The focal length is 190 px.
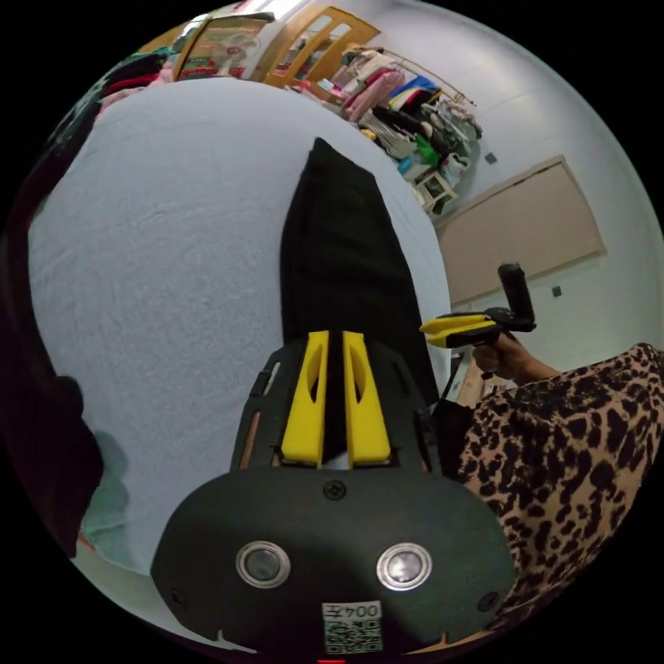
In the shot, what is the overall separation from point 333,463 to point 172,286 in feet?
0.915

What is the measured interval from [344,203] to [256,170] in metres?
0.173

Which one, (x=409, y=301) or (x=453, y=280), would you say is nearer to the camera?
(x=409, y=301)

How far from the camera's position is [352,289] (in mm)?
284

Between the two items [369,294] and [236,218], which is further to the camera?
[369,294]

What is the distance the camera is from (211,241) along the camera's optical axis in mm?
190

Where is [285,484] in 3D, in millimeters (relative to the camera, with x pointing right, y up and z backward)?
(-14, -42, -46)

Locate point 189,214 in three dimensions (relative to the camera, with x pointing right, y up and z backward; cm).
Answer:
(-18.4, 15.7, -17.5)

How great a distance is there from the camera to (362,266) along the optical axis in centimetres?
30.2

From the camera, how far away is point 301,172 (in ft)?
0.959

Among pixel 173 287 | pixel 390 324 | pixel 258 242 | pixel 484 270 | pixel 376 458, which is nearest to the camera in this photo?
pixel 376 458

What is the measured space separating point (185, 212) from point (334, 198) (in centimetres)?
25.4

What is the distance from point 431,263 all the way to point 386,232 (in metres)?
0.209

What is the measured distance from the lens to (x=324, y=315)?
0.250m

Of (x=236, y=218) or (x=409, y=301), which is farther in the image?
(x=409, y=301)

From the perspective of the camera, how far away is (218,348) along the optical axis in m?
0.177

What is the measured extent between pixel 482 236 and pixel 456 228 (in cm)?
31.4

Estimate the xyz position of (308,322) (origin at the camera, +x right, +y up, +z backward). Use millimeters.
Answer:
(-31, 19, -234)

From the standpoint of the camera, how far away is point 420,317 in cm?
39.0

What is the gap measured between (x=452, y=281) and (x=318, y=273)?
8.058 feet

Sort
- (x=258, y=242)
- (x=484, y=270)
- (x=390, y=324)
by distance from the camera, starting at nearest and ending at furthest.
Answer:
(x=258, y=242) → (x=390, y=324) → (x=484, y=270)

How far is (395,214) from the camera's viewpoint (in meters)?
0.438

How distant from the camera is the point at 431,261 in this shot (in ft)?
1.615
